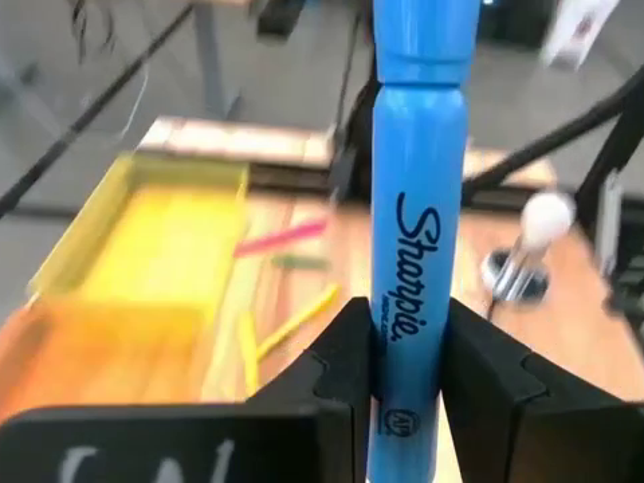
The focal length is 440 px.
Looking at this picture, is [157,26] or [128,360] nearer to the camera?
[128,360]

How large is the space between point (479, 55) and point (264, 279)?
349.7 centimetres

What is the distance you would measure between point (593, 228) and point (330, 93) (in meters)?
2.35

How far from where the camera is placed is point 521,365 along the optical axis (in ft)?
0.22

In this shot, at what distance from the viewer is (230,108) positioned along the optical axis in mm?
2528

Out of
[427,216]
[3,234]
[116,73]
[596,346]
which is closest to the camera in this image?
[427,216]

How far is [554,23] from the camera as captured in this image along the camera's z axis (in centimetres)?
318.0

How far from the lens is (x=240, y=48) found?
3163 mm

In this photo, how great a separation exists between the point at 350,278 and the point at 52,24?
3650 mm

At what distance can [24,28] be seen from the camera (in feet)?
10.41

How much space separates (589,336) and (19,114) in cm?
283.7

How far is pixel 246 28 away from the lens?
134.98 inches

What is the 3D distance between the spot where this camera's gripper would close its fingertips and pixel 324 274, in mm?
490

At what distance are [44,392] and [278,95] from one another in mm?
2492

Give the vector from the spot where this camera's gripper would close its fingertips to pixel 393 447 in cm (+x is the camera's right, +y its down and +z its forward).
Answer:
(-0.6, 2.5, -1.5)

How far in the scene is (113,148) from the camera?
89.61 inches

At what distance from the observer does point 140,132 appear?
7.838 ft

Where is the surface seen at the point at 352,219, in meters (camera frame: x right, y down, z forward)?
(0.049, -0.035, 0.679)

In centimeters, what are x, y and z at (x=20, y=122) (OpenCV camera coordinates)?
(-154.4, -61.3, 240.3)

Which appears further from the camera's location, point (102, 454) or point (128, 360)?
point (128, 360)

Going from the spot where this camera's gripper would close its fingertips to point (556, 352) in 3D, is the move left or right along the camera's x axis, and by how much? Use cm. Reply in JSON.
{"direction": "right", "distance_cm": 27.4}

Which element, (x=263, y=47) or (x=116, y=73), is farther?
(x=263, y=47)

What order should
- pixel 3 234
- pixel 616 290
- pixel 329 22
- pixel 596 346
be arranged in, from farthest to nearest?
pixel 329 22 > pixel 3 234 > pixel 616 290 > pixel 596 346

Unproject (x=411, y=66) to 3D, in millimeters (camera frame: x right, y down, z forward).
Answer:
(15, -28, 70)

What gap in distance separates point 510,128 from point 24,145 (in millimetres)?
2650

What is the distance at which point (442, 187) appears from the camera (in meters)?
0.07

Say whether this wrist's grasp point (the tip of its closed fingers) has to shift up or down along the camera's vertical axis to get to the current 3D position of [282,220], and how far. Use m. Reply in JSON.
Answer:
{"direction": "up", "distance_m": 0.052}
